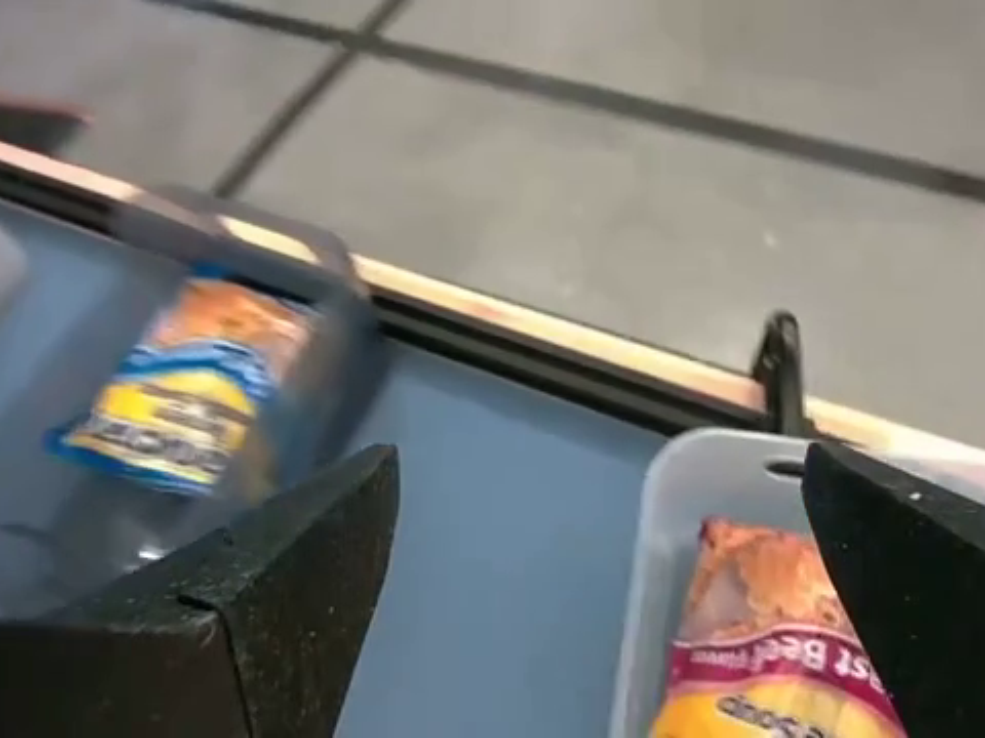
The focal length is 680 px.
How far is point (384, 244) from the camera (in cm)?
147.5
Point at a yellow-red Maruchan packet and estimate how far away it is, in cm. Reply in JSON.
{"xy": [770, 669], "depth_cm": 21.4}
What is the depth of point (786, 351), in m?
0.292
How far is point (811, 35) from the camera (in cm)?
164.1
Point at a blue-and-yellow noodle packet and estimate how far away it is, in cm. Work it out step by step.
Location: (191, 388)
Opposite edges: (126, 474), (248, 290)
Span in the image = √((248 - 126)² + (474 - 290)²) = 221 px
Physical span ≈ 10.2 cm
Depth = focal length × physical span / span in the image = 680 × 10.2 / 221 = 31.4 cm
